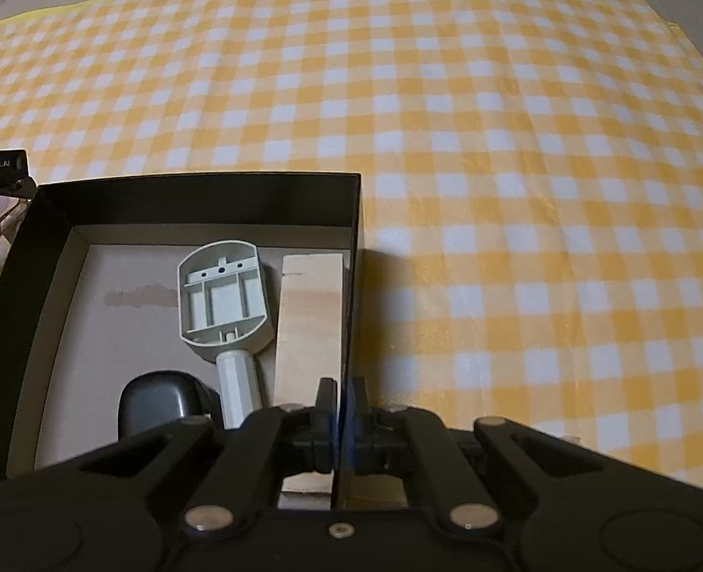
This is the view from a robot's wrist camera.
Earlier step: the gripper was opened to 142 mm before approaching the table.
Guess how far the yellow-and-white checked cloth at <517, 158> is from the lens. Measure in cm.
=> 28.4 cm
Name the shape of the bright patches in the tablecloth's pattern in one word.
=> Square
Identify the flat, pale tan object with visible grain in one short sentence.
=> It is a piece of wood.
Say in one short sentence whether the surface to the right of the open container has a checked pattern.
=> Yes, the surface to the right of the container is checked.
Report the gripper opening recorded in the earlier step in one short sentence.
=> The gripper was opened to 142 mm.
